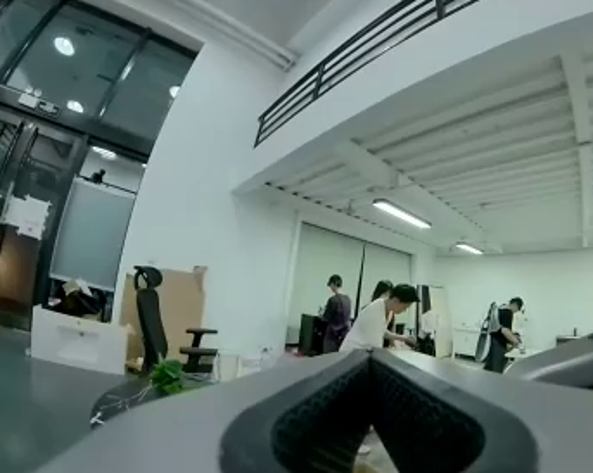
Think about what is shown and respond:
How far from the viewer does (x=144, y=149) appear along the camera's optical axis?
11.461 ft

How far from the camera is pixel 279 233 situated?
13.964ft

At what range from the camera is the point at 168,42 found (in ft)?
12.167

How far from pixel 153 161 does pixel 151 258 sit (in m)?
1.229

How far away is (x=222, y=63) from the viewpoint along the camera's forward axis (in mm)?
3839

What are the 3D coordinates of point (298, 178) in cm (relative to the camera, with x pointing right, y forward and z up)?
(1.0, 368.6, 81.8)

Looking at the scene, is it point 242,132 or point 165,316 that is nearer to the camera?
point 165,316

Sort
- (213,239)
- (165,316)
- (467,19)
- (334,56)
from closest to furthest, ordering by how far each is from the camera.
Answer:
1. (467,19)
2. (334,56)
3. (165,316)
4. (213,239)

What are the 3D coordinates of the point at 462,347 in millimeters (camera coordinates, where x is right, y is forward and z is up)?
(3935, 5296, -2863)

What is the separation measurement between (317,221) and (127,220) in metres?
2.927

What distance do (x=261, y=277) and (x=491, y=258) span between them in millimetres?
5336

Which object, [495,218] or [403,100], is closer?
[403,100]

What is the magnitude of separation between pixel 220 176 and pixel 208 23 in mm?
2563

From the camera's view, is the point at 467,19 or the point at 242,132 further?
the point at 242,132

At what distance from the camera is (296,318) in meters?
4.412

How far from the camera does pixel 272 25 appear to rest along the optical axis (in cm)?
373.4

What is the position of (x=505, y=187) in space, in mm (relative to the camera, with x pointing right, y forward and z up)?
(2529, 2492, 608)

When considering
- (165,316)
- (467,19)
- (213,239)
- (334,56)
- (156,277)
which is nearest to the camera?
(467,19)

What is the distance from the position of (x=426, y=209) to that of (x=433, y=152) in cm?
142.7

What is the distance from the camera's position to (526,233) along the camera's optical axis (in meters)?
3.758

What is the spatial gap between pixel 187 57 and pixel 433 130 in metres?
4.186

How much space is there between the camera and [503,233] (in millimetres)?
4047

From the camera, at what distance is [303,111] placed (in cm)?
244.0
